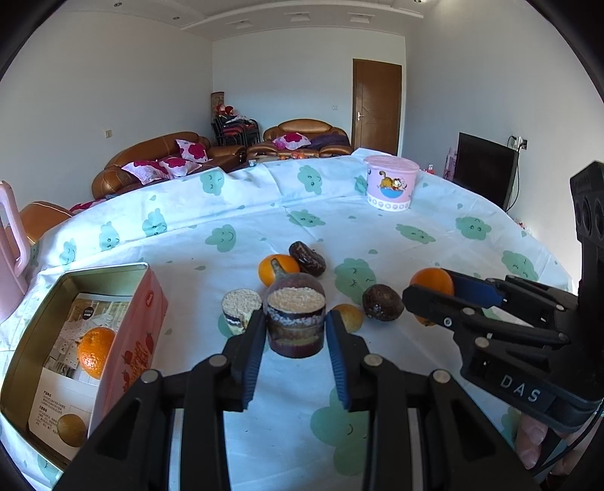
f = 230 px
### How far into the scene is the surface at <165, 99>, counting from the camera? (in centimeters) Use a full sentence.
Seen from the camera, the surface at <165, 99> lies at a depth of 231.5 cm.

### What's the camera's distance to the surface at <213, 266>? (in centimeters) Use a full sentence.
The distance from the camera to the surface at <213, 266> is 25.6 cm.

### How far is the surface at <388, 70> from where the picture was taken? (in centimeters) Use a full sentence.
Relative to the camera, the surface at <388, 70> sits at a depth of 278.0 cm.

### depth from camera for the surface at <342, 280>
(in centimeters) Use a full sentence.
The distance from the camera to the surface at <342, 280> is 23.3 cm.

